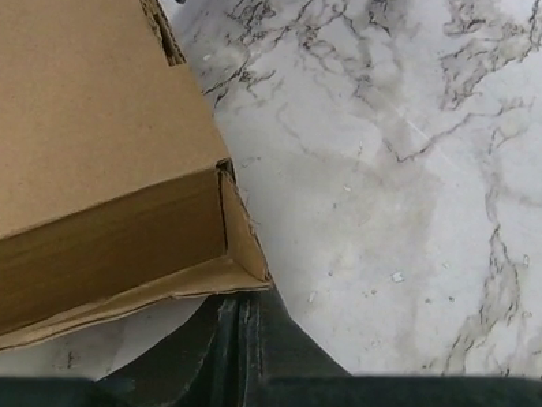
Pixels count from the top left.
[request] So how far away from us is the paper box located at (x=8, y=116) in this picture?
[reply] approx. 0.122 m
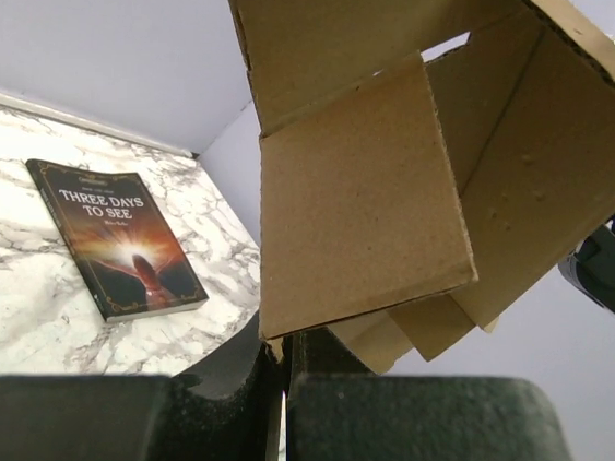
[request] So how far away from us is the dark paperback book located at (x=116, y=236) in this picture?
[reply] approx. 0.490 m
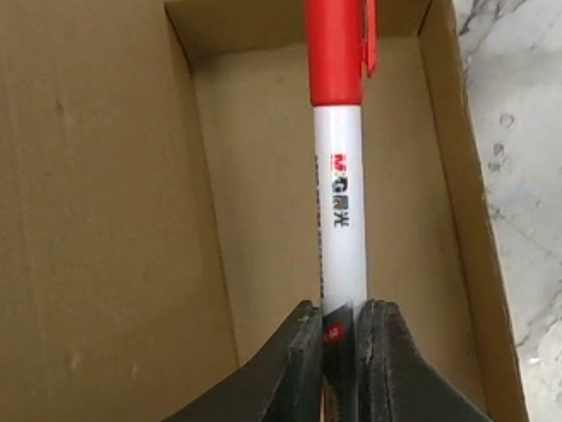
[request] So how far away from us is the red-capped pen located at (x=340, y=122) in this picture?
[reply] approx. 0.136 m
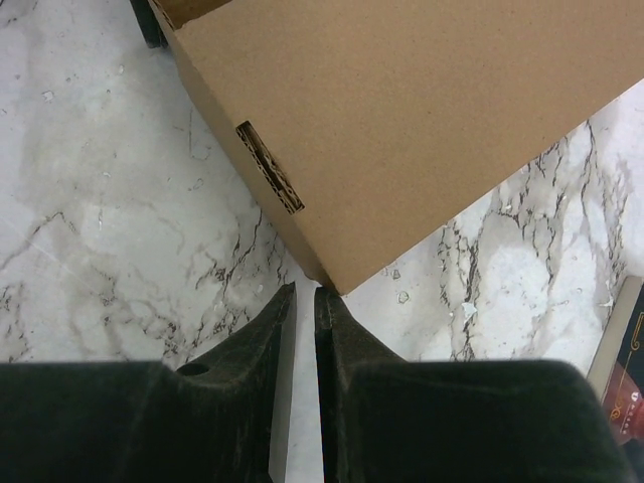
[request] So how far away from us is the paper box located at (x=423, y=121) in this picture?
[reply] approx. 0.127 m
